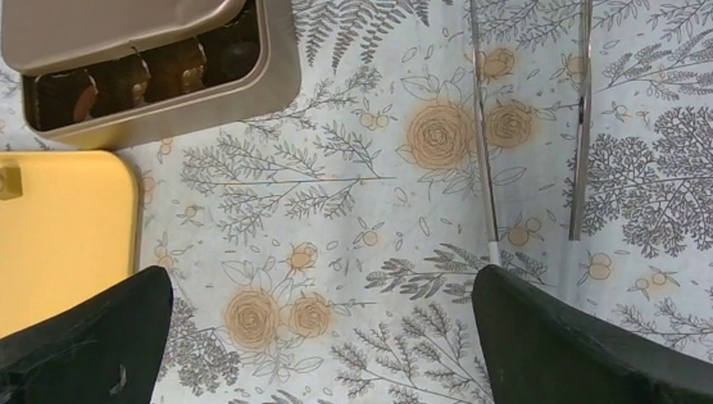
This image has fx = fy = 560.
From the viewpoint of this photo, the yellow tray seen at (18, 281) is 419 millimetres away.
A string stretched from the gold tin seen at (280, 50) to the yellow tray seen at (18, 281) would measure 279 millimetres.
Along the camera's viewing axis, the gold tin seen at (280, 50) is 345 millimetres out.
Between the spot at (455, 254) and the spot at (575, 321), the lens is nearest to the spot at (575, 321).
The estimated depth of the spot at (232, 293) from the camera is 374 millimetres.
